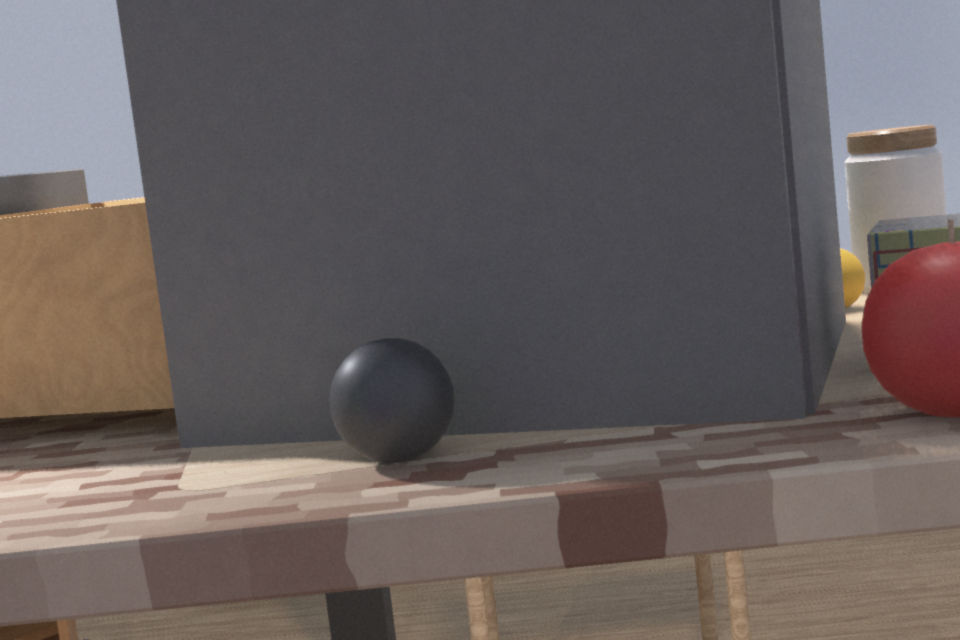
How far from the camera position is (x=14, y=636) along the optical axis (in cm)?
244.6

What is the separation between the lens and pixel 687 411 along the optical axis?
2.128 ft

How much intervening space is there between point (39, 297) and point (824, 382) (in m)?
0.425

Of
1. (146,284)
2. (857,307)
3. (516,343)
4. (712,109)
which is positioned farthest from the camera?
(857,307)

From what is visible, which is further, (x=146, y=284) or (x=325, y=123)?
(x=146, y=284)

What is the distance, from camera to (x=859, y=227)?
100.5cm

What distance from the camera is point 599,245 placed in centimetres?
64.9

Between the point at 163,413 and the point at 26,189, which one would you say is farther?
the point at 26,189

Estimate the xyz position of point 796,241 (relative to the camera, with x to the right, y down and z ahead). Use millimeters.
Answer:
(142, -35, 630)

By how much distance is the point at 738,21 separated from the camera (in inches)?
24.22

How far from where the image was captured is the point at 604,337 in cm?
65.5

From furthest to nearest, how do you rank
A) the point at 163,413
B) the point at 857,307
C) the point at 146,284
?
the point at 857,307 → the point at 163,413 → the point at 146,284

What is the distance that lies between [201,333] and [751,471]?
305 millimetres

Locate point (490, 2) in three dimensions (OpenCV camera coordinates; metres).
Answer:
(0.005, -0.147, 0.647)

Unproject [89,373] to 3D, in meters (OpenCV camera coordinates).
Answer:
(-0.216, 0.030, 0.773)

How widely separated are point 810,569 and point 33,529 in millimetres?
2779

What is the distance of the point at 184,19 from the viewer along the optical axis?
69.4 cm

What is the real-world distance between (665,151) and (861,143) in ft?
1.340

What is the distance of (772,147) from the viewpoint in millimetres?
619

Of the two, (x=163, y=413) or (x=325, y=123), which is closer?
(x=325, y=123)

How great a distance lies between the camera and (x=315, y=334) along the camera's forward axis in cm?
69.9

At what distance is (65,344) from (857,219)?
55.7cm

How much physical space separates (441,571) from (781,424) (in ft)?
0.578
